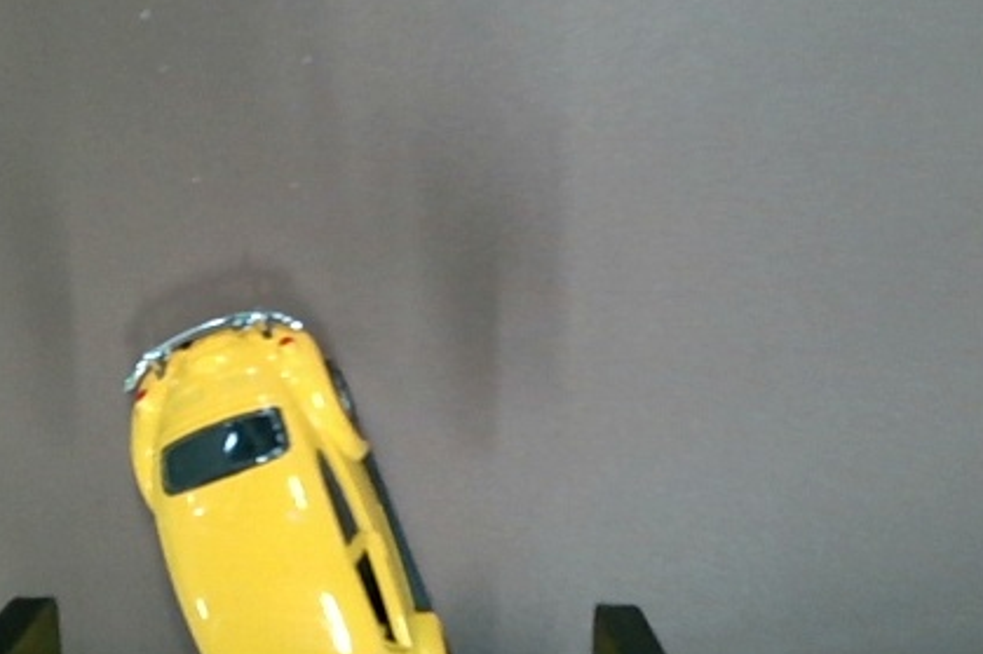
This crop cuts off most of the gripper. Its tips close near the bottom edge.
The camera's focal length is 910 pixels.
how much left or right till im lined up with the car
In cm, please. left: 0.7
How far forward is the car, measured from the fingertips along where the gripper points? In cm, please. 1.0
